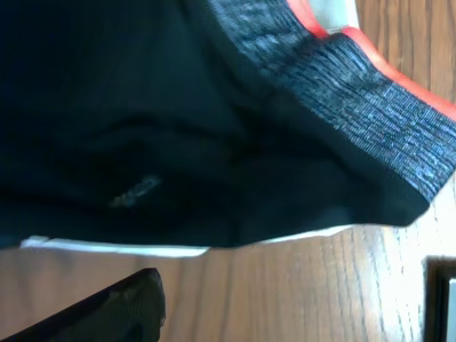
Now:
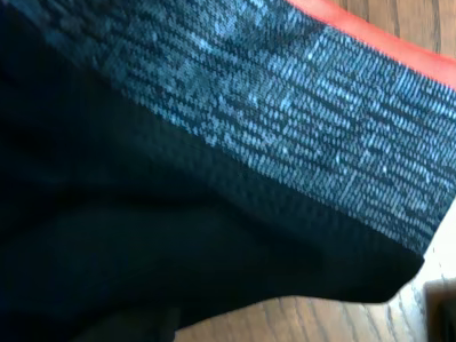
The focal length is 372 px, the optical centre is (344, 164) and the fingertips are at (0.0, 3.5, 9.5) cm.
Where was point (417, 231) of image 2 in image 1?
[427, 187]
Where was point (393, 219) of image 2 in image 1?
[416, 177]
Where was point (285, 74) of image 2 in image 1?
[371, 102]
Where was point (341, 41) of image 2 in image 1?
[399, 90]
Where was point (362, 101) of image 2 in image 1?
[407, 120]
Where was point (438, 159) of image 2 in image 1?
[442, 153]
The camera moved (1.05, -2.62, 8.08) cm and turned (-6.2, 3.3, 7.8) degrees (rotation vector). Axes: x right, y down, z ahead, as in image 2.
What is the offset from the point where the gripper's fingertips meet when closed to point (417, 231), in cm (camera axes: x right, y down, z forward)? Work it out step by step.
Match in image 1: (427, 187)
Lens distortion: small
Corrected for the turn = (427, 187) rotated by (6.2, -3.3, -7.8) degrees = (404, 137)
Parallax in y = 137 - 231 = -94 px
Pixels from centre = 137 - 164 = -27 px
Depth = (focal length * move down - pixels from centre * move ahead) / parallax = (372 * (-2.62) - (-27) * 8.08) / (-94) = (-974.64 - (-218.16)) / (-94) = -756.48 / (-94) = 8.0 cm
Right of the camera = (x - centre x) * depth / focal length = (417 - 344) * 8.0 / 372 = 1.6 cm
Down from the camera = (y - centre y) * depth / focal length = (231 - 164) * 8.0 / 372 = 1.4 cm
From the fingertips = (right, down, depth) - fingertips = (1.6, 1.4, 8.0) - (0.0, 3.5, 9.5) = (1.6, -2.1, -1.5) cm
Between the fingers? no
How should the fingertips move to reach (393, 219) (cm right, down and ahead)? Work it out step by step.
Match in image 1: (416, 177)
Lens distortion: small
Corrected for the turn = (416, 177) rotated by (6.2, -3.3, -7.8) degrees = (393, 128)
Parallax in y = 128 - 219 = -91 px
Pixels from centre = 128 - 164 = -36 px
Depth = (focal length * move down - pixels from centre * move ahead) / parallax = (372 * (-2.62) - (-36) * 8.08) / (-91) = (-974.64 - (-290.88)) / (-91) = -683.76 / (-91) = 7.5 cm
Right of the camera = (x - centre x) * depth / focal length = (393 - 344) * 7.5 / 372 = 1.0 cm
Down from the camera = (y - centre y) * depth / focal length = (219 - 164) * 7.5 / 372 = 1.1 cm
From the fingertips = (right, down, depth) - fingertips = (1.0, 1.1, 7.5) - (0.0, 3.5, 9.5) = (1.0, -2.4, -2.0) cm
Between the fingers? no
